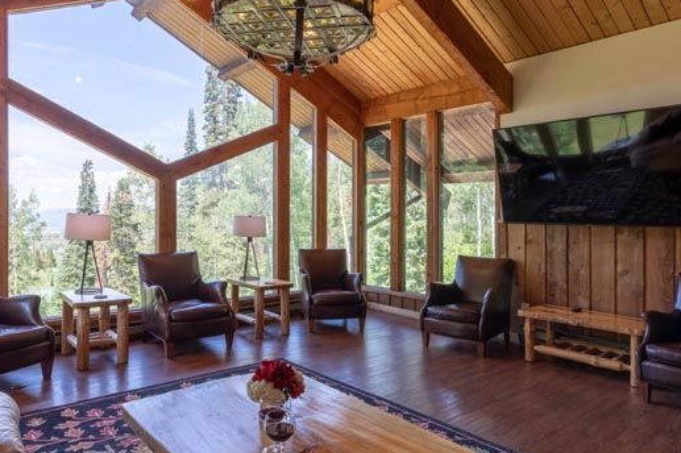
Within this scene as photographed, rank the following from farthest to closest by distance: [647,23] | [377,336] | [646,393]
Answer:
1. [377,336]
2. [647,23]
3. [646,393]

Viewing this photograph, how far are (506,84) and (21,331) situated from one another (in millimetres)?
4864

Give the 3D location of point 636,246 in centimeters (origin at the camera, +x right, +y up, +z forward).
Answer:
(265, -19, 470)

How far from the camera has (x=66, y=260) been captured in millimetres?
5274

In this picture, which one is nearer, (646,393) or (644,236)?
(646,393)

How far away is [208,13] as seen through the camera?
19.3 feet

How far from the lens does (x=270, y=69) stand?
650cm

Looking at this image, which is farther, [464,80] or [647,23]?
[464,80]

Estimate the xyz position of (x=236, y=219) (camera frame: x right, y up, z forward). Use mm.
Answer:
(-1108, 72, 5660)

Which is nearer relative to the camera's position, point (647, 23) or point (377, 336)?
point (647, 23)

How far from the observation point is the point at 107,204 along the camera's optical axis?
18.1 feet

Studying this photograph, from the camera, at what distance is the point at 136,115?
5.68m

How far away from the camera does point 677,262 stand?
4451 millimetres

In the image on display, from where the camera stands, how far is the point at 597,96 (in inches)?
193

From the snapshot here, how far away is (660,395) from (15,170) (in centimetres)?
576

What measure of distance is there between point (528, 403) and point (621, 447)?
2.42ft

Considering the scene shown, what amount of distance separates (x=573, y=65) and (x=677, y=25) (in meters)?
0.89

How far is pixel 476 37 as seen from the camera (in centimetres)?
501

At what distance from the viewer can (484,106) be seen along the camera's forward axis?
19.5 ft

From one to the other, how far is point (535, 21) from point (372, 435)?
444 centimetres

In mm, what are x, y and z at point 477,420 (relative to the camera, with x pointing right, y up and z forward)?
(853, -1212, 3250)

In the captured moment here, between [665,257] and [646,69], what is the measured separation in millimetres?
1637

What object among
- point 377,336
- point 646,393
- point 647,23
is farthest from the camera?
point 377,336
